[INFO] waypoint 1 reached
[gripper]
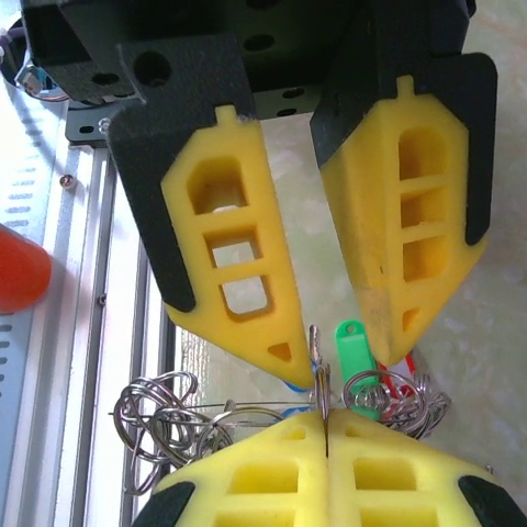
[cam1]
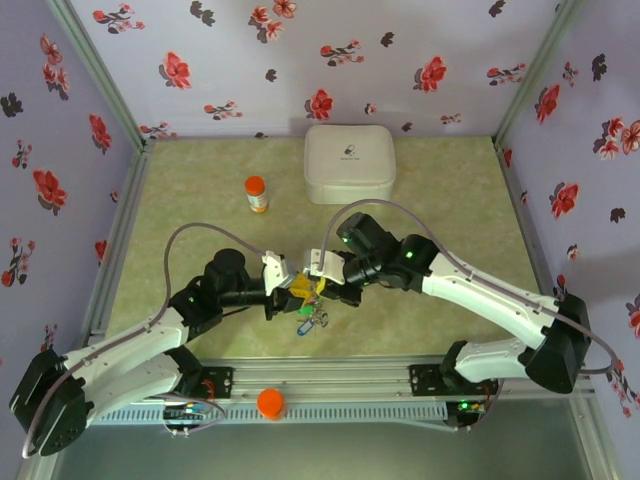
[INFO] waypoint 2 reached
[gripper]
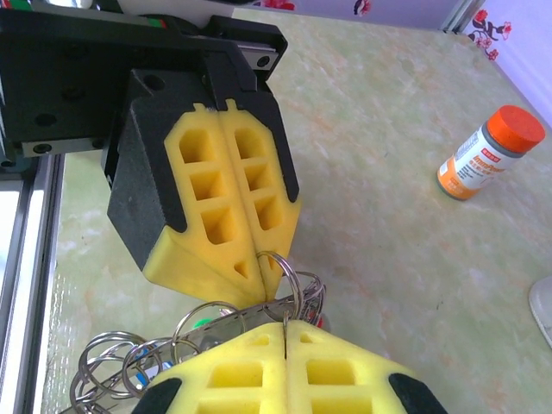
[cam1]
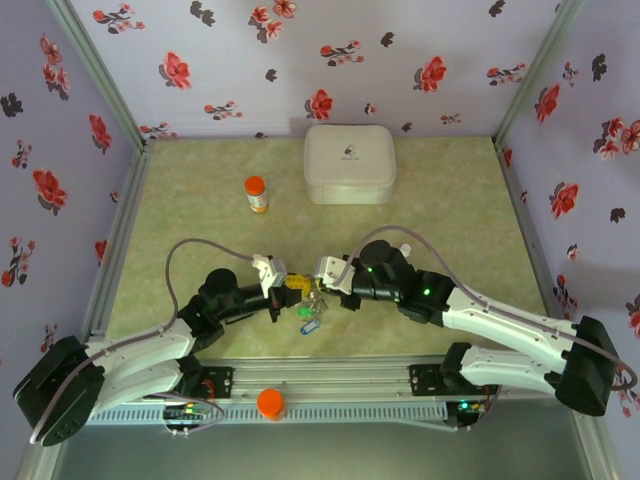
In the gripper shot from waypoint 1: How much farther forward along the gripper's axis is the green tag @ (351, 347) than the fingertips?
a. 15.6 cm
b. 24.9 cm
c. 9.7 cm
a. 15.6 cm
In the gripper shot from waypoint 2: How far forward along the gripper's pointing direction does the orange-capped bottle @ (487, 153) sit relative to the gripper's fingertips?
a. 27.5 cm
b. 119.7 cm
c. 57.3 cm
a. 27.5 cm
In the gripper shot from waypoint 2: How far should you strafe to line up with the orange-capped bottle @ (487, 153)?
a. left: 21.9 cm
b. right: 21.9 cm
b. right: 21.9 cm
